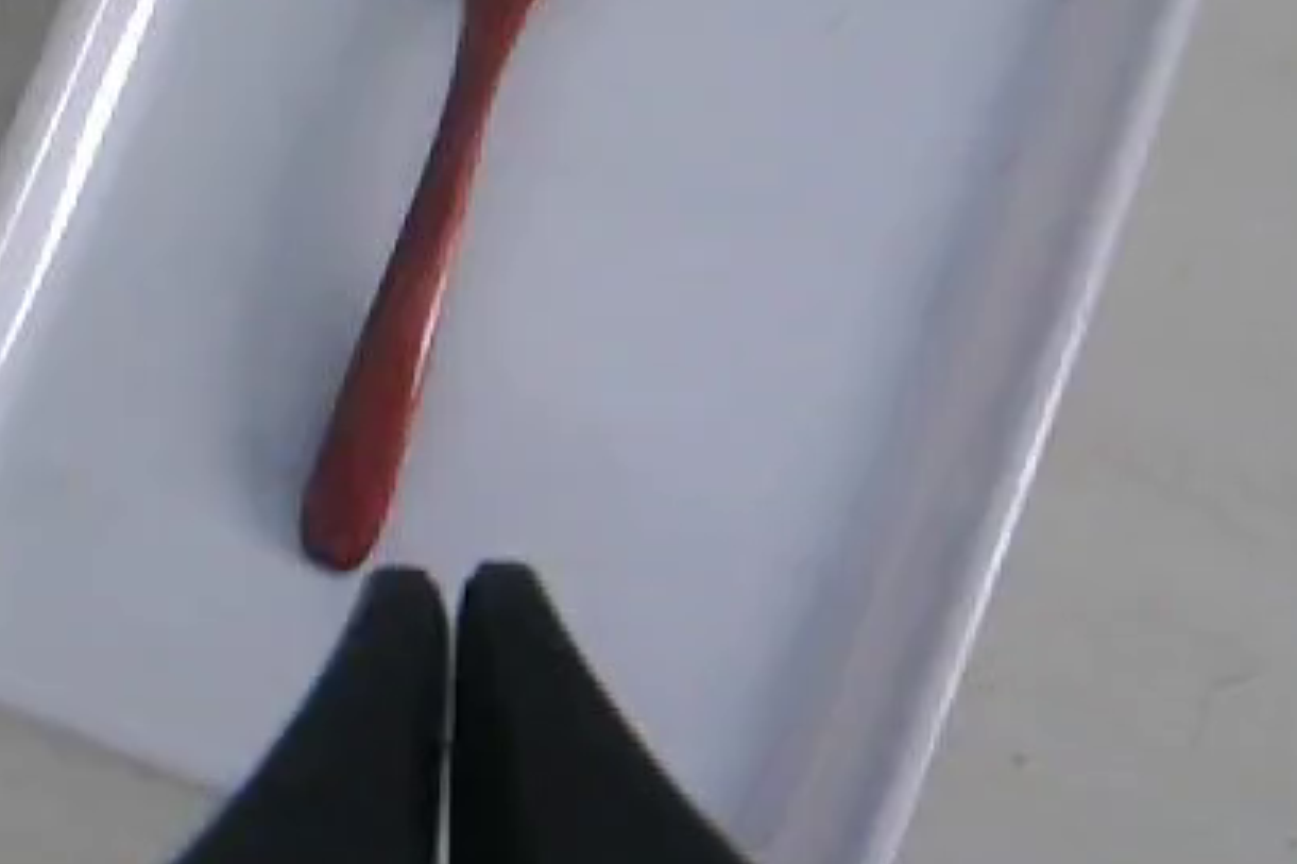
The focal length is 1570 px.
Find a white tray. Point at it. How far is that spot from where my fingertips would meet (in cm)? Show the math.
Where the fingertips would meet: at (462, 693), depth ≈ 12.0 cm
White tray: at (826, 119), depth ≈ 31.0 cm
Forward = object depth − fingertip depth = 31.0 − 12.0 = 19.0 cm
Right of the fingertips ≈ 7.1 cm
Down from the fingertips ≈ -6.3 cm
Straight-line distance = √(forward² + right² + down²) = √(19.0² + 7.1² + (-6.3)²) = 21.2 cm
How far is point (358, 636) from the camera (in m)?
0.104
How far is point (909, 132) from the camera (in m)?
0.311
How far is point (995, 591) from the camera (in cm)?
30.4
